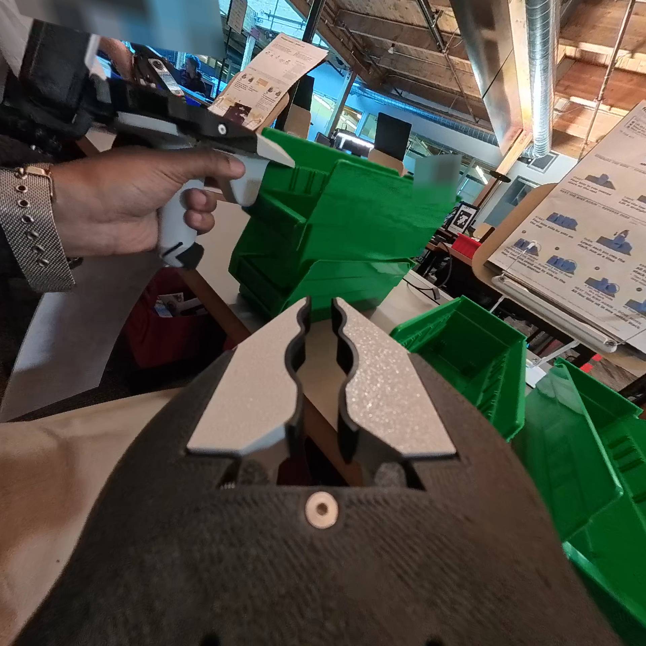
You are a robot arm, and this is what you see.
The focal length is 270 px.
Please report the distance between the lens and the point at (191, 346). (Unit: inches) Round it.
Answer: 41 inches
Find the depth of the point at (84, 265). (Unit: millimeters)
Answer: 553 millimeters
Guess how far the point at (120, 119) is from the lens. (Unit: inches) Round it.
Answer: 7 inches
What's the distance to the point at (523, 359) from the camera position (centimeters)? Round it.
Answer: 30 centimeters
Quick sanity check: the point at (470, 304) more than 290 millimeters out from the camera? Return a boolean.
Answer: true
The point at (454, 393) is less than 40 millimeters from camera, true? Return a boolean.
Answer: false
